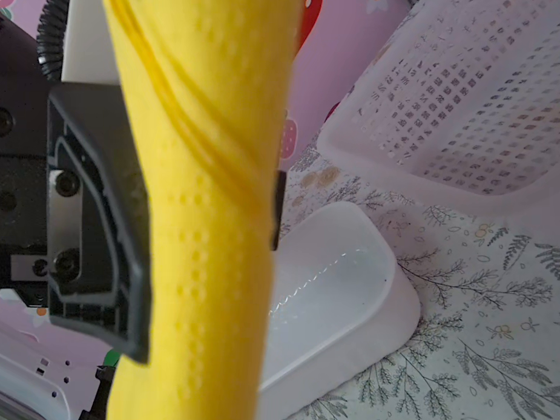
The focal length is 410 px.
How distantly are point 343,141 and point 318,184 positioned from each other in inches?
6.41

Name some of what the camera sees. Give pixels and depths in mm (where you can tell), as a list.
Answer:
- roll (197, 255)
- smooth white tray (335, 287): 498 mm
- white perforated basket (524, 66): 524 mm

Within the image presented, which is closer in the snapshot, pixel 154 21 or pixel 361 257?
pixel 154 21

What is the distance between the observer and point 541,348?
1.126ft

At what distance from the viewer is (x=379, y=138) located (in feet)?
1.713

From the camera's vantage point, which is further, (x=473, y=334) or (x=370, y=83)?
(x=370, y=83)

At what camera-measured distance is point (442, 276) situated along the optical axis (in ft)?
1.400

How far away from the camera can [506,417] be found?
328 mm

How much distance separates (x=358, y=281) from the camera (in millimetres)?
481

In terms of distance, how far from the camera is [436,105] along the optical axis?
0.531 m

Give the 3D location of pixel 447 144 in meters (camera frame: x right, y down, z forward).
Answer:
(0.171, -0.066, 0.528)

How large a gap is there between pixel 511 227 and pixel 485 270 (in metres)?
0.041

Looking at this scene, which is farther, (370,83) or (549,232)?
(370,83)

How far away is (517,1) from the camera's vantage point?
0.534 metres

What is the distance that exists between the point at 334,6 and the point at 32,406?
2.519 ft

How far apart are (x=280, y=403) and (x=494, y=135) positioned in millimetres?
325

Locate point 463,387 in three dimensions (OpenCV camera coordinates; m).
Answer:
(0.129, 0.126, 0.356)

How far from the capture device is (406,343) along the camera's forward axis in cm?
40.6
